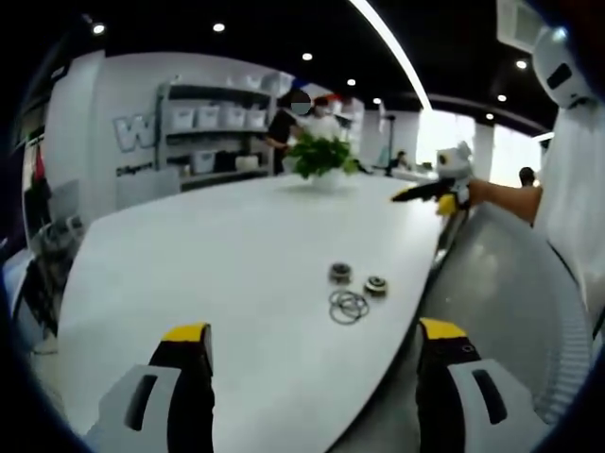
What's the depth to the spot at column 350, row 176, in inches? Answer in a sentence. Relative to the camera, the spot at column 350, row 176 sits at a depth of 63.5 in.
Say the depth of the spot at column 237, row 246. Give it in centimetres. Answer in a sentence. The spot at column 237, row 246 is at a depth of 44.5 cm.
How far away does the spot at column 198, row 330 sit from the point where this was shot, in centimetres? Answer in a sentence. Relative to the camera, the spot at column 198, row 330 sits at a depth of 8.4 cm.
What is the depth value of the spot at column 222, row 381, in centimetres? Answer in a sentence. The spot at column 222, row 381 sits 15.9 cm from the camera.
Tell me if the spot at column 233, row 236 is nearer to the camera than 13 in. no
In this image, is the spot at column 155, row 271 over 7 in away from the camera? yes
